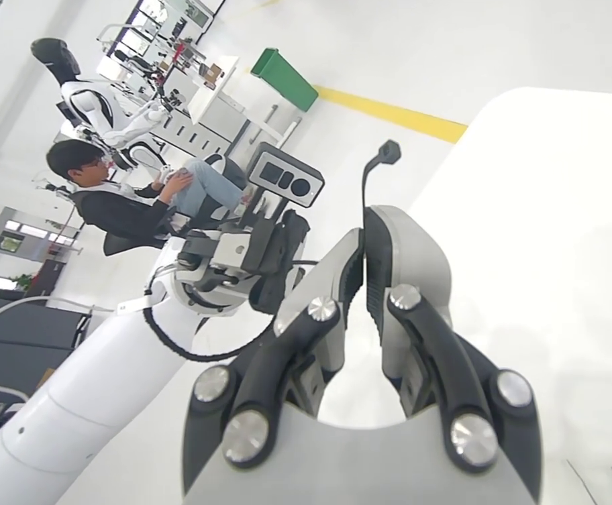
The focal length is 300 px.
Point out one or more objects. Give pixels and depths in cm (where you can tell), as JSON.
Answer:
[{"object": "zip tie", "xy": [387, 151]}, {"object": "bright green bin", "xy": [286, 80], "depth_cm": 229.4}]

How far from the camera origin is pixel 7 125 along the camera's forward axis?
227.65 inches

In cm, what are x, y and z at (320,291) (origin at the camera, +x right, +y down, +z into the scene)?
(0.5, 1.1, 9.1)

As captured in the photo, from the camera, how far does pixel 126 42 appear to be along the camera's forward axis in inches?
219.19

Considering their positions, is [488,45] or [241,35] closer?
[488,45]

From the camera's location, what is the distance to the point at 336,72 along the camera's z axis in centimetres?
232.1

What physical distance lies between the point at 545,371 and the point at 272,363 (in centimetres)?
29.2

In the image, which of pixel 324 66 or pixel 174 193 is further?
pixel 324 66

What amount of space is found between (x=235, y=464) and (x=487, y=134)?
1.489ft

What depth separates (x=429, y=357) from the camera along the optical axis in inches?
2.79

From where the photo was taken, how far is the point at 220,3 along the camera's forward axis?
232.51 inches

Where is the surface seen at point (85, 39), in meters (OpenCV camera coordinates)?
(-3.713, -3.726, 5.681)

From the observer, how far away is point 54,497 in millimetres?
342

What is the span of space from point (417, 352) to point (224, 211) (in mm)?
2652

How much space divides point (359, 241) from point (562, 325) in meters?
0.264

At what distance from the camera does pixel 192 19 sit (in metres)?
5.841

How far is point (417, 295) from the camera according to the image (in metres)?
0.083

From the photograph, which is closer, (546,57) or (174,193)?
(546,57)
